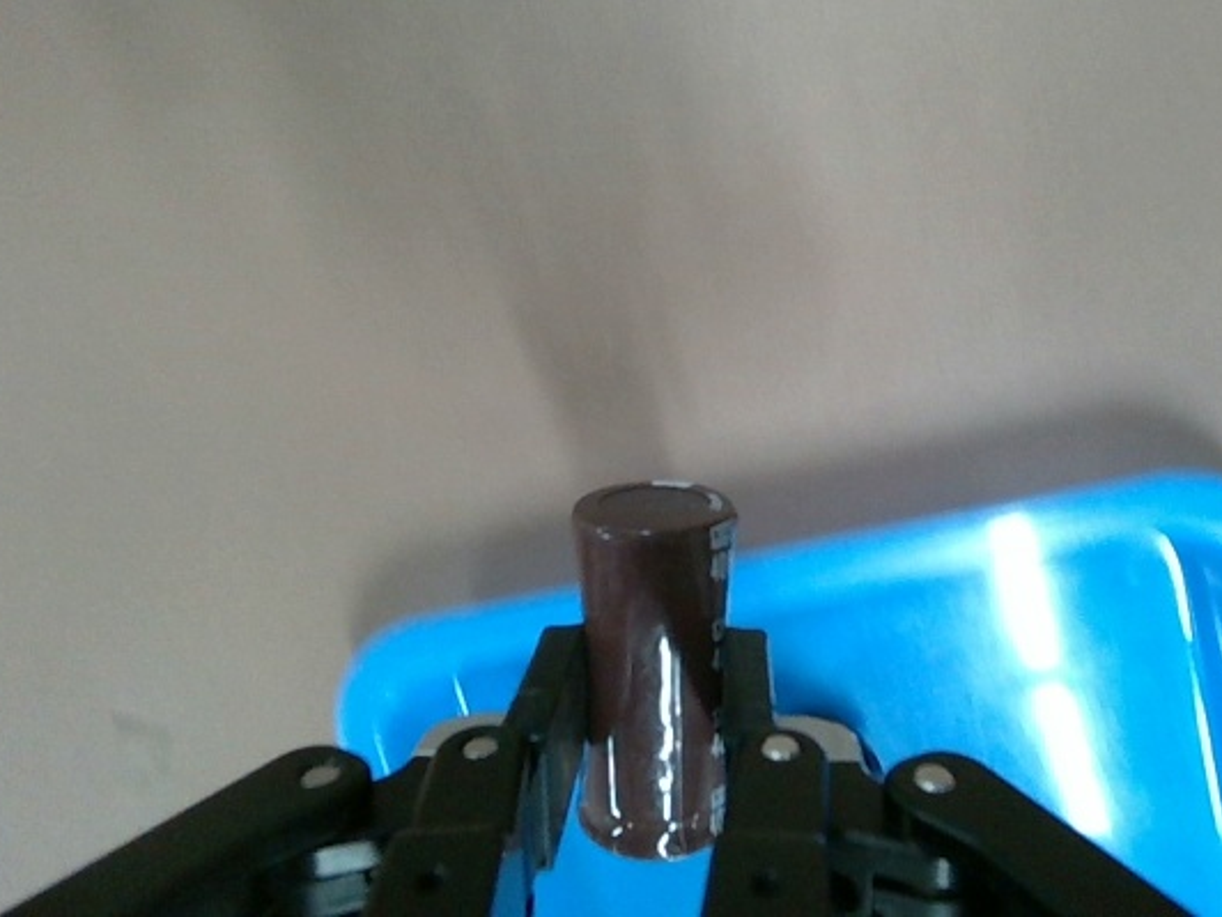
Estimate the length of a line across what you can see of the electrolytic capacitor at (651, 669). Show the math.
Real span ≈ 2.2 cm
Opposite edges: (589, 669), (720, 669)
Apparent span = 720 − 589 = 131 px
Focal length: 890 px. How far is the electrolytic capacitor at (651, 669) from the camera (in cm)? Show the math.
Distance from the camera = focal length × real span / apparent span = 890 × 2.2 / 131 = 14.9 cm
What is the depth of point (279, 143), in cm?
25.0
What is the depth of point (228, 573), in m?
0.278
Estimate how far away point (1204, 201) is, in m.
0.227
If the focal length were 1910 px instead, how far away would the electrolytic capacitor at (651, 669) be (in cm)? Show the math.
Distance from the camera = focal length × real span / apparent span = 1910 × 2.2 / 131 = 32.1 cm
